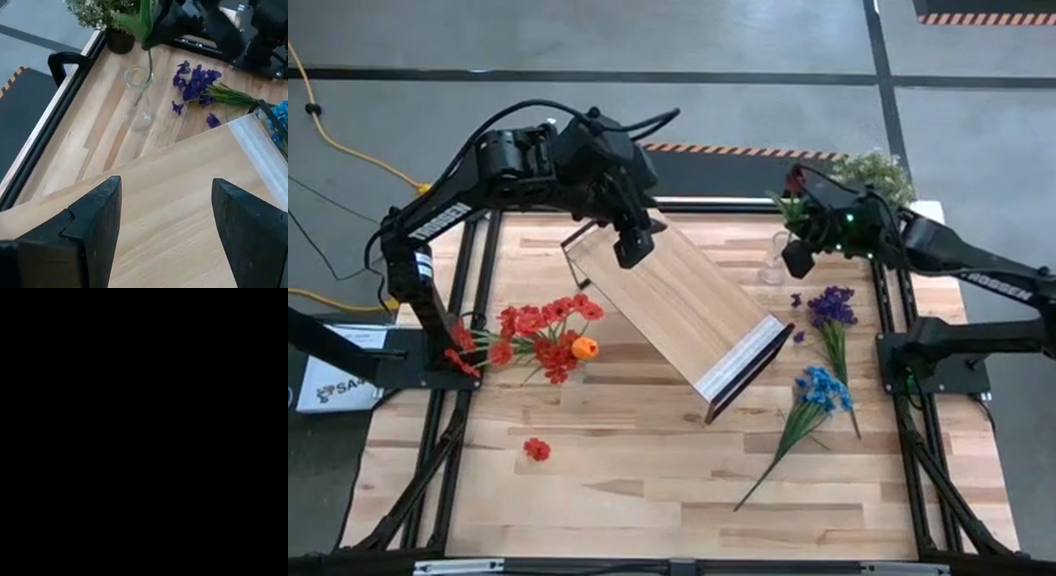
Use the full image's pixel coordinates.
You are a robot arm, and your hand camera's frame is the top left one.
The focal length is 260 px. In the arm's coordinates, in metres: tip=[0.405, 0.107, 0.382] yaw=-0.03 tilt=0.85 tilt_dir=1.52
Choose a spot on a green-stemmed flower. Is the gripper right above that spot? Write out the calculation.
Green-stemmed flower: at (147, 48)
Spot straight below the gripper: (153, 254)
Gap right in the picture ≈ -0.008 m
Gap up in the picture ≈ 0.258 m
Picture right, in the arm's axes = (cos(yaw), sin(yaw)) = (cos(-0.03), sin(-0.03)) = (1.000, -0.030)
Picture up, in the arm's axes = (-sin(yaw), cos(yaw)) = (0.030, 1.000)
Move = gap right × picture right + gap up × picture up = -0.008 × (1.000, -0.030) + 0.258 × (0.030, 1.000) = (0.000, 0.258) m
New position = tip + move = (0.405, 0.107) + (0.000, 0.258) = (0.405, 0.365) m
Distance to move = √(0.000² + 0.258²) = 0.258 m
Lined up (within 0.02 m)? 0.258 ≥ 0.02, so no
